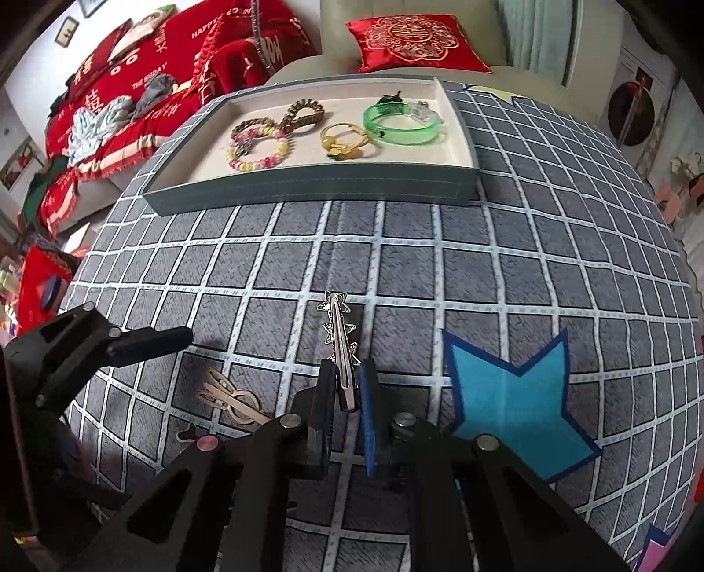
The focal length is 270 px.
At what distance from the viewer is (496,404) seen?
117mm

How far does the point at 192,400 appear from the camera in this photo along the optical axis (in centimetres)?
13.9

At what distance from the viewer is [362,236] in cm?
17.2

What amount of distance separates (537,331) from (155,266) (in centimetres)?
28.9

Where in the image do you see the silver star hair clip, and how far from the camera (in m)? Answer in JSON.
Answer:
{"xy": [339, 346], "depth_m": 0.128}

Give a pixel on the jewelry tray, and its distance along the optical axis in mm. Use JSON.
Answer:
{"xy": [317, 191], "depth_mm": 184}

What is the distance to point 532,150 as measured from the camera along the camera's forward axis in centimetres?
20.3

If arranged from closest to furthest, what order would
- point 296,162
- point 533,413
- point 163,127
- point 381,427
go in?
point 381,427 → point 533,413 → point 296,162 → point 163,127

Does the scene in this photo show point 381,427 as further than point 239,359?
No

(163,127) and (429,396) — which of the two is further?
(163,127)

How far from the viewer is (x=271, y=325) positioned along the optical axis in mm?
153

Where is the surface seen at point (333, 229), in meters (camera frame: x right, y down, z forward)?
(-0.007, -0.047, 0.178)

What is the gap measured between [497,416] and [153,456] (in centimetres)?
20.9

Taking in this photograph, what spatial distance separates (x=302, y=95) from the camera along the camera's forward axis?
276 mm

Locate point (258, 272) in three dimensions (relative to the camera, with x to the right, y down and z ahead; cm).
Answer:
(-5.6, -1.9, 17.2)

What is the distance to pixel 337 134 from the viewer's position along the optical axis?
9.02 inches

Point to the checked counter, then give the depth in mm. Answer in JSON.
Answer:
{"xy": [281, 273], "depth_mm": 168}

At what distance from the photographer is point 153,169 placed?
276 millimetres

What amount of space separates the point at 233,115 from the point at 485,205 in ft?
1.160

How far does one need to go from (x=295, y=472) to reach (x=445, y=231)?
0.160 m
